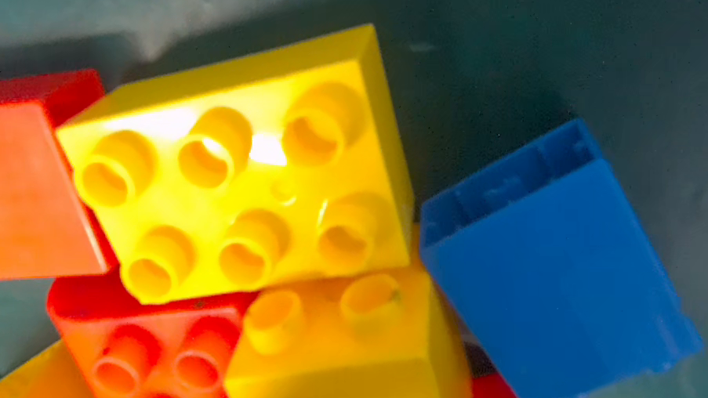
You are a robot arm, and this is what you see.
### Which side edge, right or left, could the blue lego @ 539,257 reach only after the longer sideways trip?
left

### The arm sets a ruler down so it separates the square yellow brick @ 345,384 from the blue lego @ 539,257. Which side of the ruler is the blue lego @ 539,257 on in the image, right or left?
right

